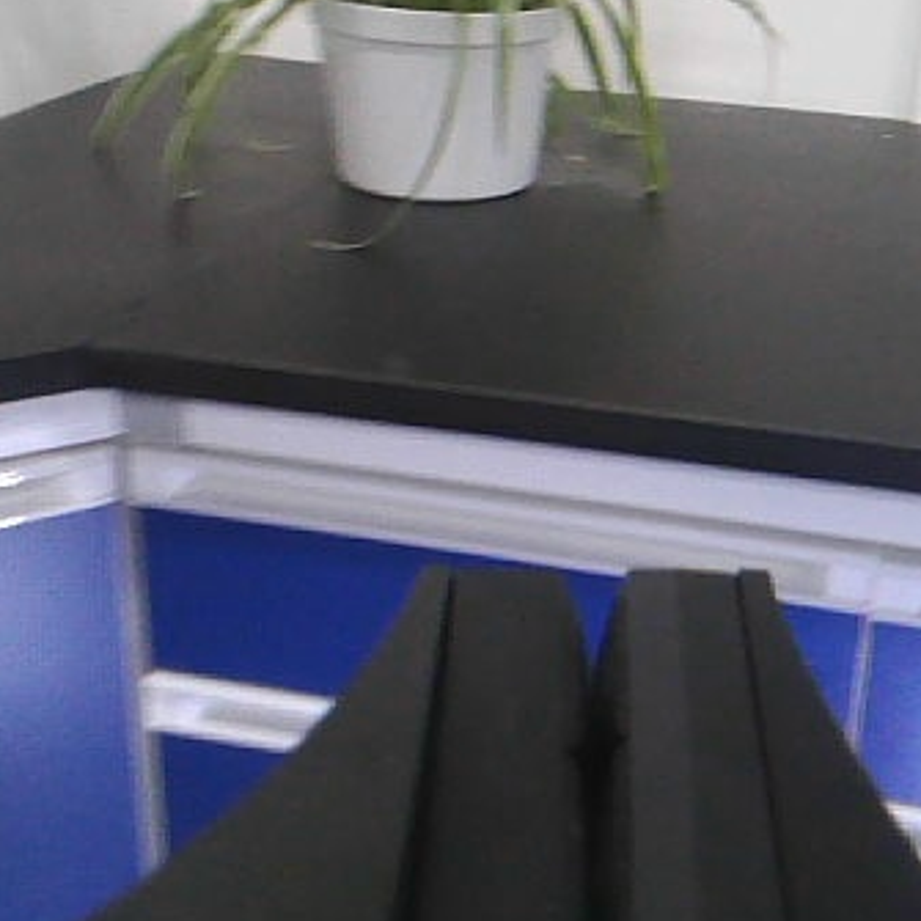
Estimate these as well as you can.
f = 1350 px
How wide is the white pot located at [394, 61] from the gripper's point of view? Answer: 0.141 m
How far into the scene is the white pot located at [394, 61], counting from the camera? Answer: 0.863 m
